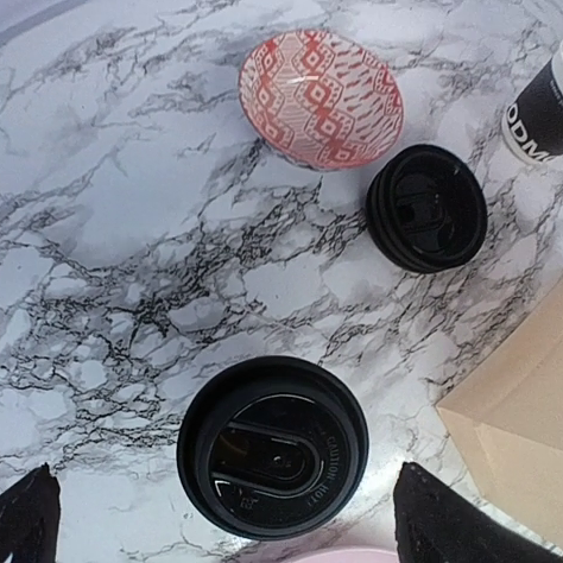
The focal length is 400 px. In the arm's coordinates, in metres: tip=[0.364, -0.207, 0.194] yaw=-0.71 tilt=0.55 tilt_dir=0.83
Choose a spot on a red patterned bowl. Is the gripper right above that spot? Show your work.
Red patterned bowl: at (318, 96)
Spot straight below the gripper: (224, 435)
Offset right in the image ≈ 0.081 m
Offset up in the image ≈ 0.226 m
Image right, in the arm's axes = (cos(yaw), sin(yaw)) = (cos(-0.71), sin(-0.71)) = (0.758, -0.652)
Image up, in the arm's axes = (-sin(yaw), cos(yaw)) = (0.652, 0.758)
Move = offset right × image right + offset up × image up = 0.081 × (0.758, -0.652) + 0.226 × (0.652, 0.758) = (0.209, 0.118) m
Target = tip + move = (0.364, -0.207) + (0.209, 0.118) = (0.573, -0.089) m
Length of the move = √(0.209² + 0.118²) = 0.240 m
Lined up (within 0.02 m)? 0.240 ≥ 0.02, so no
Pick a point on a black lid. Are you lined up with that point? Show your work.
Black lid: at (274, 435)
Spot straight below the gripper: (224, 435)
Offset right in the image ≈ 0.021 m
Offset up in the image ≈ -0.002 m
Image right, in the arm's axes = (cos(yaw), sin(yaw)) = (cos(-0.71), sin(-0.71)) = (0.758, -0.652)
Image up, in the arm's axes = (-sin(yaw), cos(yaw)) = (0.652, 0.758)
Move = offset right × image right + offset up × image up = 0.021 × (0.758, -0.652) + (-0.002) × (0.652, 0.758) = (0.015, -0.015) m
Target = tip + move = (0.364, -0.207) + (0.015, -0.015) = (0.379, -0.222) m
Length of the move = √(0.015² + (-0.015)²) = 0.021 m
Lined up (within 0.02 m)? 0.021 ≥ 0.02, so no
